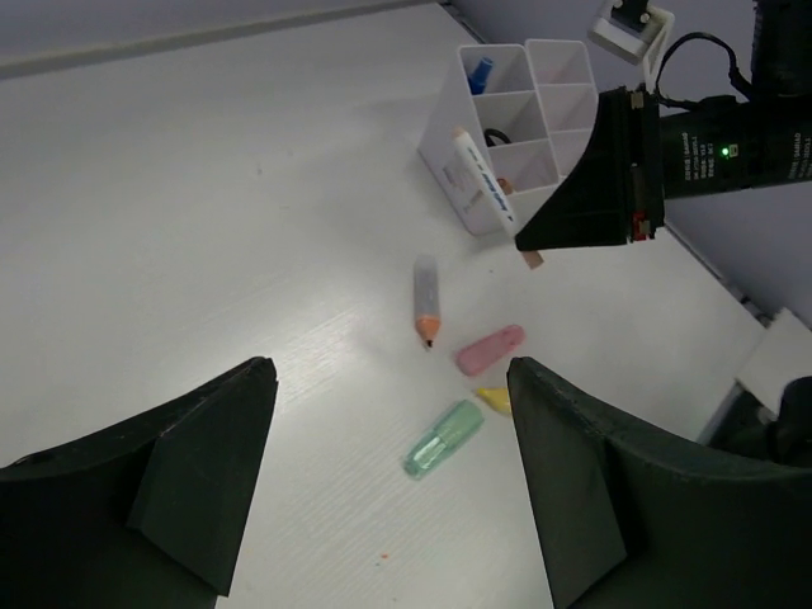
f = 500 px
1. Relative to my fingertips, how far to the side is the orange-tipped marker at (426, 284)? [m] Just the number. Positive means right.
0.024
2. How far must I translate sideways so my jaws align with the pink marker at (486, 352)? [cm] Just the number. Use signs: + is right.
8.2
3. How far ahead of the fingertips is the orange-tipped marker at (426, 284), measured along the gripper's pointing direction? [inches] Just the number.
10.0
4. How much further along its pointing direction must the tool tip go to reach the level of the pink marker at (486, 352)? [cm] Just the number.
19.5
